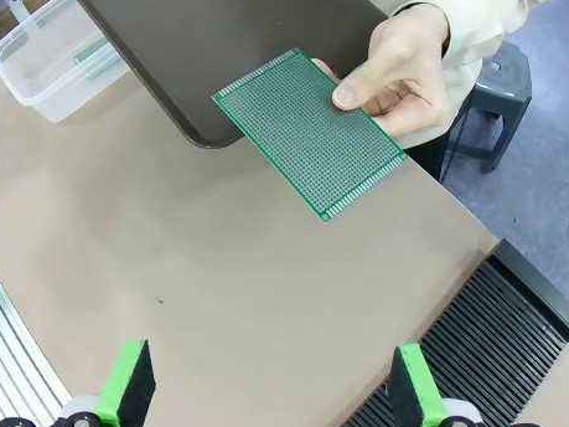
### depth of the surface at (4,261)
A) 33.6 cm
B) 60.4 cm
B

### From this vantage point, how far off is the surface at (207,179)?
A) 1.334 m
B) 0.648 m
B

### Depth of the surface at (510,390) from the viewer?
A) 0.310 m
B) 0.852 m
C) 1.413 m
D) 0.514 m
D

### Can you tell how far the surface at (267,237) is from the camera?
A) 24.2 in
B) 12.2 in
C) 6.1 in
A

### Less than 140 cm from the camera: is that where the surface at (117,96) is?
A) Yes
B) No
A

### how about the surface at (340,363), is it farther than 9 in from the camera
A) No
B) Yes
B

